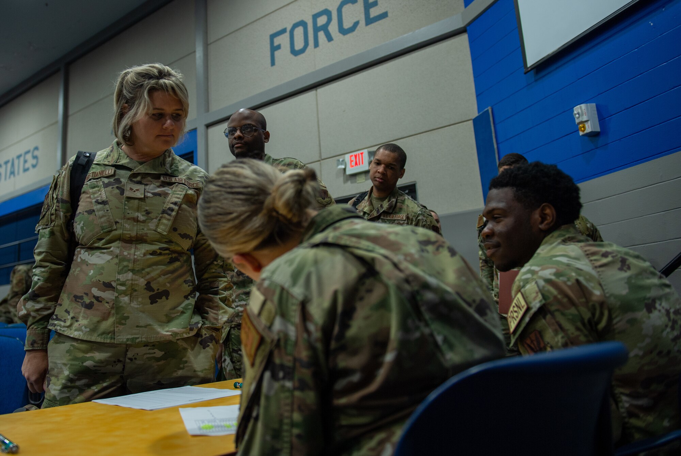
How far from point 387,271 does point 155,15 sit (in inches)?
269

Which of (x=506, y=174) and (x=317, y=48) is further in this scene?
(x=317, y=48)

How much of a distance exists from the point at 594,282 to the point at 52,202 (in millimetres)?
1617

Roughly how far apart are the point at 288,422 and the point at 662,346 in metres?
0.92

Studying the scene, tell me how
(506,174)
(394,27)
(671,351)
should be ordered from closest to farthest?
(671,351) < (506,174) < (394,27)

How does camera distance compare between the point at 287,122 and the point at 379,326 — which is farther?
the point at 287,122

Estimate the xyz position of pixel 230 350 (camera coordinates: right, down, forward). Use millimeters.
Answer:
(-543, 602, 2418)

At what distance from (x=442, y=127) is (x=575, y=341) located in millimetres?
3222

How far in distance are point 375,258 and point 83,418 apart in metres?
0.78

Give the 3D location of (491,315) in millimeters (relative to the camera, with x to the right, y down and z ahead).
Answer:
(236, 137, 766)

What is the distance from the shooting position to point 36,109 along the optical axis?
26.2 ft

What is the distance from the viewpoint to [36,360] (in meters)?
1.50

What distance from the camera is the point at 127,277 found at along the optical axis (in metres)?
1.51

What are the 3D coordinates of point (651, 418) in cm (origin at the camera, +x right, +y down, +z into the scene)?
(69, 42, 109)

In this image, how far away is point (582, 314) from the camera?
42.8 inches

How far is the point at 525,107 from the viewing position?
3.48 metres

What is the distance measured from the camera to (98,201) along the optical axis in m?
1.56

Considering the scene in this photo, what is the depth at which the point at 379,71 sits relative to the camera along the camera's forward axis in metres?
4.43

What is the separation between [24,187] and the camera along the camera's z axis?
7973 millimetres

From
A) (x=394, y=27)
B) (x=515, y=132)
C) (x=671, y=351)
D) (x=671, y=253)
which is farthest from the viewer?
(x=394, y=27)

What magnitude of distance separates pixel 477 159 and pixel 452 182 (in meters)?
0.27

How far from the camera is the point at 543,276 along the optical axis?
3.67 ft
